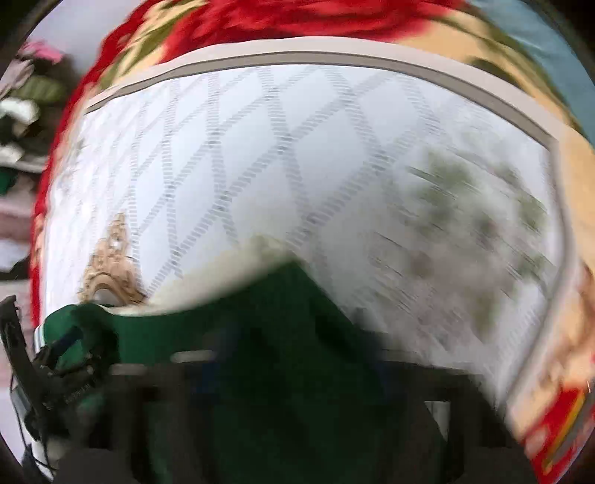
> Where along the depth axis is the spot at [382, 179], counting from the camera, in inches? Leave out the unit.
3.4
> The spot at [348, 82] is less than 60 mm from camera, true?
No.
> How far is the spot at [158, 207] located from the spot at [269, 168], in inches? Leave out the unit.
2.6
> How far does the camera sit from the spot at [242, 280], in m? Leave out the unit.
0.094
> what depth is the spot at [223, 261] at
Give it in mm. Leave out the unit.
97
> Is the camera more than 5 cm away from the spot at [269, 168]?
Yes.
